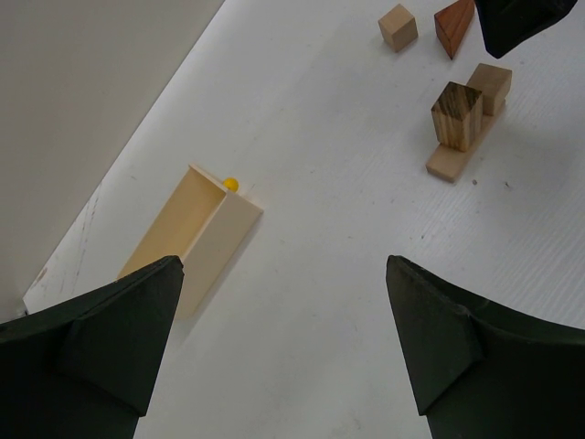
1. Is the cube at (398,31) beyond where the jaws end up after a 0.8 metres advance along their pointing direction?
no
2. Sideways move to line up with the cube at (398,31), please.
right 122 millimetres
